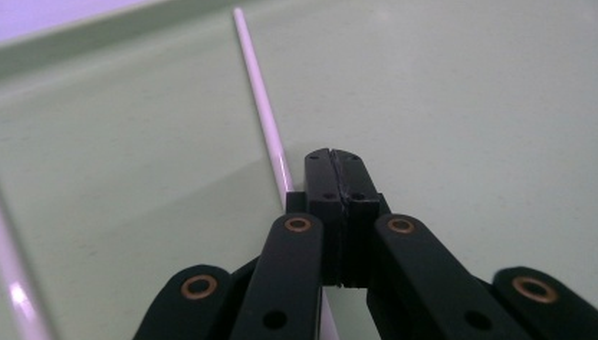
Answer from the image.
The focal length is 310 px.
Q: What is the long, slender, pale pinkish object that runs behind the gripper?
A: It is a thin, smooth stick or rod.
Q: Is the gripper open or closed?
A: Closed
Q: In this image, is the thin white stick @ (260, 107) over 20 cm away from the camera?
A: no
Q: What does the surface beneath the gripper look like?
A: Smooth and pale grey-green
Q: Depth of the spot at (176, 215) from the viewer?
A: 10.0 cm
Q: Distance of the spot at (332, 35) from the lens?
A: 13.6 cm
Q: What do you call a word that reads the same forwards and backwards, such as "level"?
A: It is called a palindrome.
